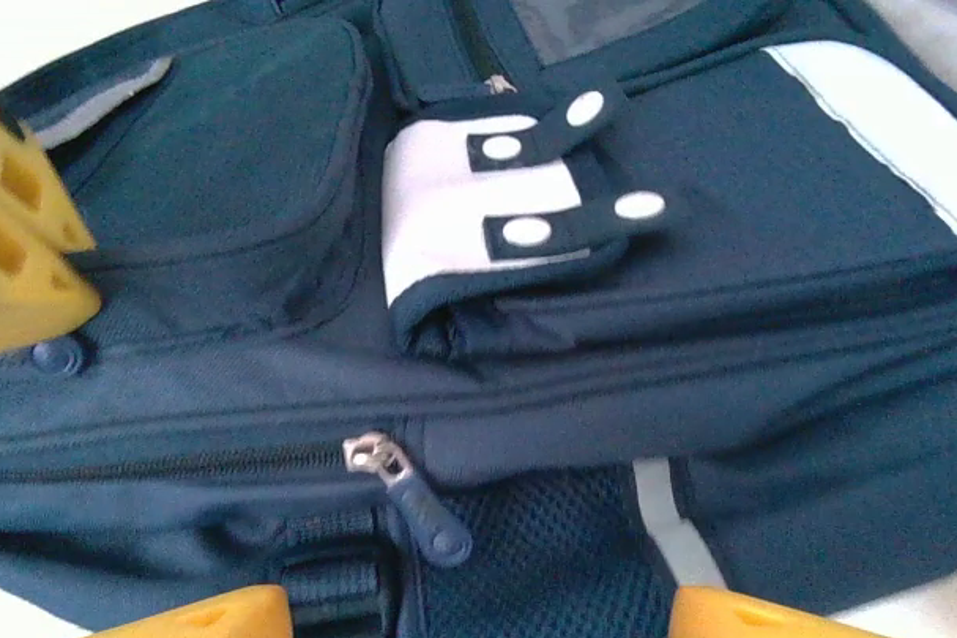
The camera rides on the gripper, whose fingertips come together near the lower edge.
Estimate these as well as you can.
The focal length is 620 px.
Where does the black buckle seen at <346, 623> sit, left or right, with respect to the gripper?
left
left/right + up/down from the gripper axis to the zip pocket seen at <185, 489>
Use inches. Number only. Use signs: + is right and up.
-3.1, -1.0
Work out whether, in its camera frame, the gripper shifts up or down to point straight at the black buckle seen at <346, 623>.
down
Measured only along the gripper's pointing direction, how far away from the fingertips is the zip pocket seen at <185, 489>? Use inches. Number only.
2.7
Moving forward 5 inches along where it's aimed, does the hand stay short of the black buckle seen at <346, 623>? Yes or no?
No
